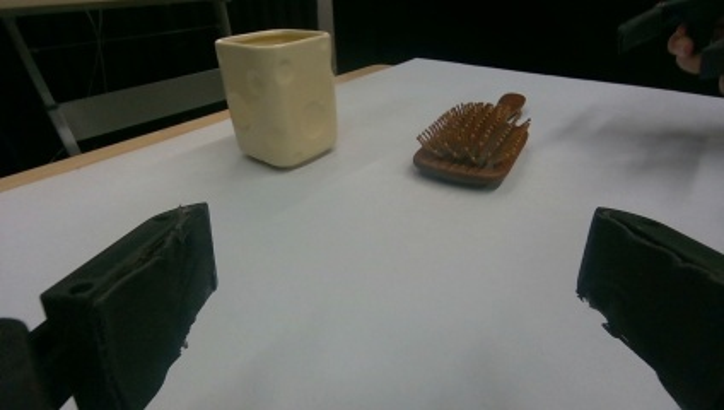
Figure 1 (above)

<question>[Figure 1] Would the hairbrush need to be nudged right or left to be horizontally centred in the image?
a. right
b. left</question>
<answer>b.</answer>
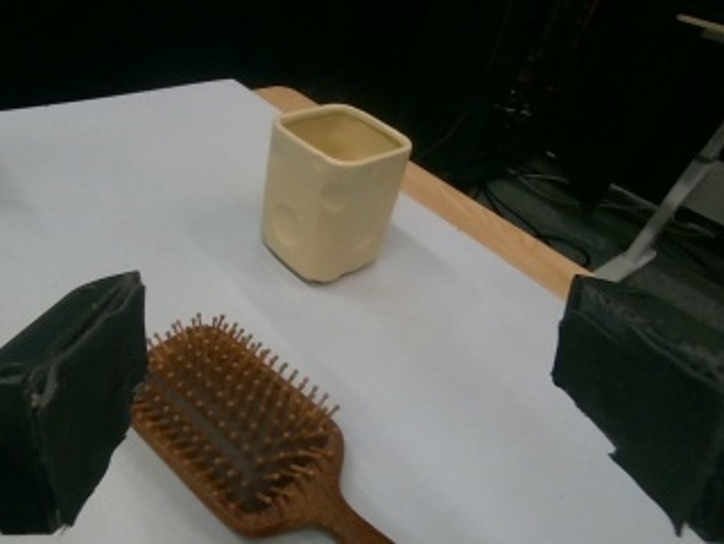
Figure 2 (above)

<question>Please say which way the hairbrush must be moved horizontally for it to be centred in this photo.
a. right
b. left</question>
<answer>a.</answer>
